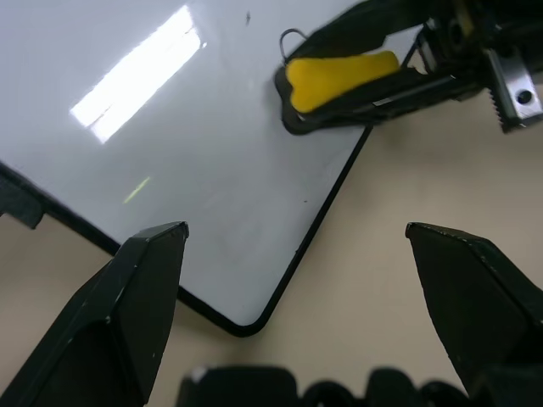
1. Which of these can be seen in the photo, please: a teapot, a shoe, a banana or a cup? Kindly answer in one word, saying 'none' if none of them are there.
None
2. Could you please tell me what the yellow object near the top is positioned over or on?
A white, dark-edged board
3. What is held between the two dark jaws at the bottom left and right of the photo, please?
Nothing, they are apart
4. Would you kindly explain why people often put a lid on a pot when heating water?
A lid keeps heat in, so the water boils sooner.
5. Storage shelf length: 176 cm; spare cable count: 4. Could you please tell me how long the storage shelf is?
176 cm
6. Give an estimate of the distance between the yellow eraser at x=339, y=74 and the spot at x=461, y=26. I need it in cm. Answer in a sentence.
The segment joining the yellow eraser at x=339, y=74 and the spot at x=461, y=26 has a length of 5.0 cm.
